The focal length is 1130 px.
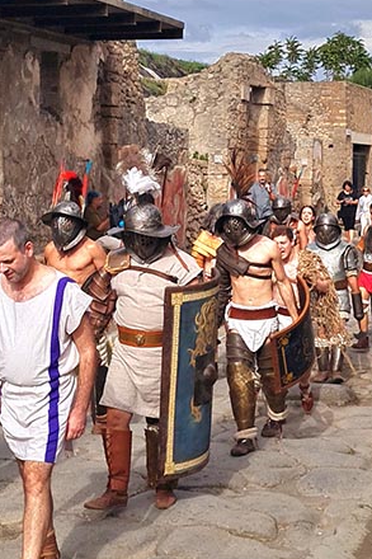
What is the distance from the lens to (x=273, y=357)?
282 inches

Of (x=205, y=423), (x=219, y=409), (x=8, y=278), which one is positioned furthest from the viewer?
(x=219, y=409)

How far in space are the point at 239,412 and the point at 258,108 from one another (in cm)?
1614

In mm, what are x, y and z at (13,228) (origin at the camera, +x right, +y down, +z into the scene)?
(-696, -207, 4562)

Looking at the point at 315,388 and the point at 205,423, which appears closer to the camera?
the point at 205,423

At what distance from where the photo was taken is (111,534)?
18.1 feet

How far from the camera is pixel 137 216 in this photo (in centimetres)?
575

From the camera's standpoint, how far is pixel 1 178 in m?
13.1

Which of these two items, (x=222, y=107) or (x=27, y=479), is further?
(x=222, y=107)

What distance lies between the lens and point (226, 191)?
67.8 feet

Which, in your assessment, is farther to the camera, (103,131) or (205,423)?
(103,131)

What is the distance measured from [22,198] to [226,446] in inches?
283

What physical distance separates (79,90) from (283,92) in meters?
10.9

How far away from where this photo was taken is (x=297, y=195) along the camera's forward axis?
2457 centimetres

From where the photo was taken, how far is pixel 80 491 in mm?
6272

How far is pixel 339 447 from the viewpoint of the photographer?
7358 millimetres

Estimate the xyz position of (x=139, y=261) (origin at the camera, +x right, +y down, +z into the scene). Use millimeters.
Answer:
(-240, -96, 5820)

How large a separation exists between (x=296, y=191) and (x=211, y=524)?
1910 cm

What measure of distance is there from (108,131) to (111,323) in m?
9.68

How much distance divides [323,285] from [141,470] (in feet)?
8.82

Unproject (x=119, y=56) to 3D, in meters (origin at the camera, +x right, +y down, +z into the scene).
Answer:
(-0.96, -3.23, 16.22)

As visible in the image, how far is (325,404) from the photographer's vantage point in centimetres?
887

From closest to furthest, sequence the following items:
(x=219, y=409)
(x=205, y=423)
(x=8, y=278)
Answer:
1. (x=8, y=278)
2. (x=205, y=423)
3. (x=219, y=409)
